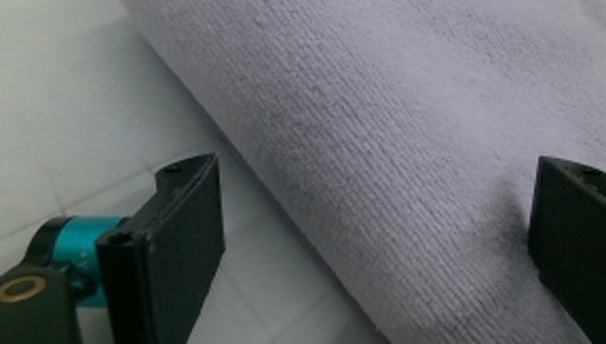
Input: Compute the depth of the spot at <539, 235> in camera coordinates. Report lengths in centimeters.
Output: 8.4 centimeters.
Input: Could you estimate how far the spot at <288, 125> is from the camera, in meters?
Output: 0.083 meters.
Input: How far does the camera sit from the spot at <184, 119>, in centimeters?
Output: 11.6 centimeters.
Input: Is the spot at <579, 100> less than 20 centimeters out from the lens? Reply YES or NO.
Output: YES.
